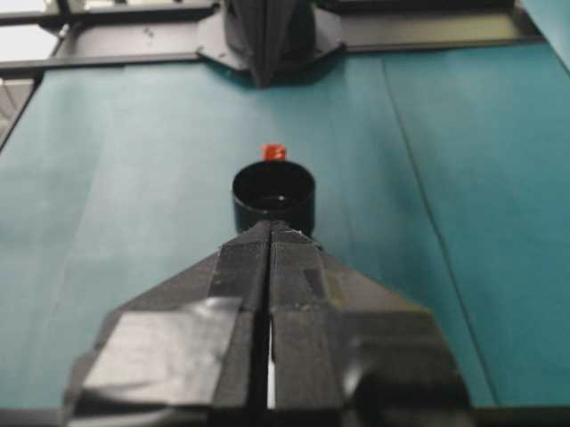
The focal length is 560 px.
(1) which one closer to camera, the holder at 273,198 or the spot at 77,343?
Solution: The spot at 77,343
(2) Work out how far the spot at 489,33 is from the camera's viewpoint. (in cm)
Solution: 81.0 cm
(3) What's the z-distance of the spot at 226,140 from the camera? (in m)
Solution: 0.619 m
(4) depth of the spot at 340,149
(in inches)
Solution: 23.7 in
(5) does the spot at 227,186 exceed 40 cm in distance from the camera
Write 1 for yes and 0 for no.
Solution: 1
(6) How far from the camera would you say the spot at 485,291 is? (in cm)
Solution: 45.2 cm
